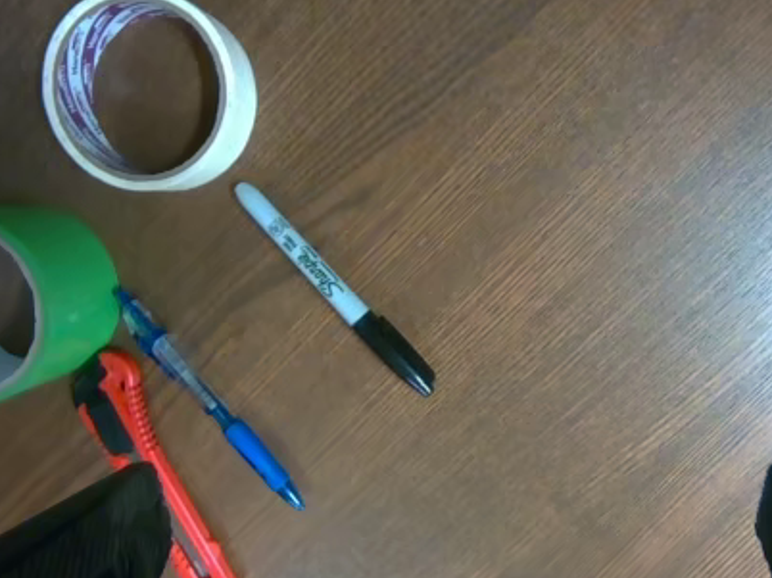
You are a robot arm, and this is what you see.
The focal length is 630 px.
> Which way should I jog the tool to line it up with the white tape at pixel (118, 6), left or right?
left
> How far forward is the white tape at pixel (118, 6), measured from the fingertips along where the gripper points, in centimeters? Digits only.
23.4
